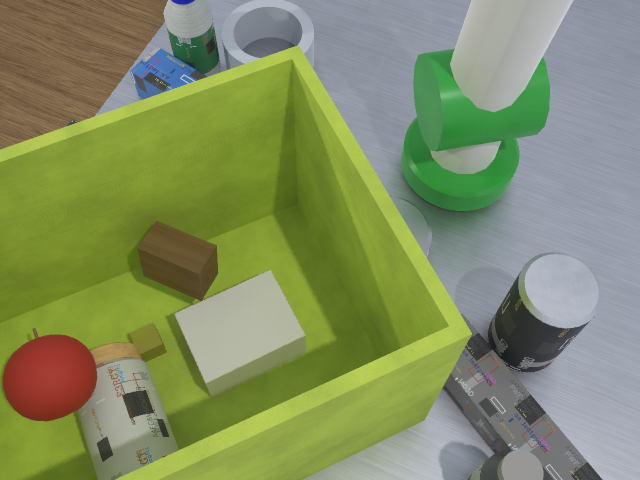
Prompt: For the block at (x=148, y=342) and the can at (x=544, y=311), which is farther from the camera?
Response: block

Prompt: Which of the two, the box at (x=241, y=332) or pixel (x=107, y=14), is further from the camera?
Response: pixel (x=107, y=14)

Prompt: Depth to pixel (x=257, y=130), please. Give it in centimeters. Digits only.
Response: 60.4

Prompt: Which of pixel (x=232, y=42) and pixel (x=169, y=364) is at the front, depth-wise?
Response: pixel (x=169, y=364)

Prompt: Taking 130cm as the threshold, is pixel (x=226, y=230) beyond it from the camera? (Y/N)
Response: N

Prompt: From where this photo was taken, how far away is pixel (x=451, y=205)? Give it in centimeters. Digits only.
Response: 72.8

